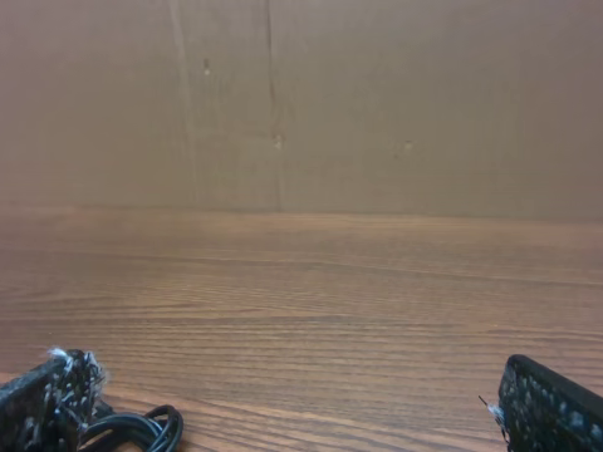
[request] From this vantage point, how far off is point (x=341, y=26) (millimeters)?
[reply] Somewhere near 534 millimetres.
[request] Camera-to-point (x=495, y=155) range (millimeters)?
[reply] Its depth is about 557 millimetres.
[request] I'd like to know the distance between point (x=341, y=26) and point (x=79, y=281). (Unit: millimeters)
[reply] Around 462 millimetres, point to point.
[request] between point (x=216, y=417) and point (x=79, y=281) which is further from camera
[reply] Point (x=79, y=281) is the farther one.
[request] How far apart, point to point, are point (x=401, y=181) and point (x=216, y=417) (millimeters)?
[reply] Close to 417 millimetres.
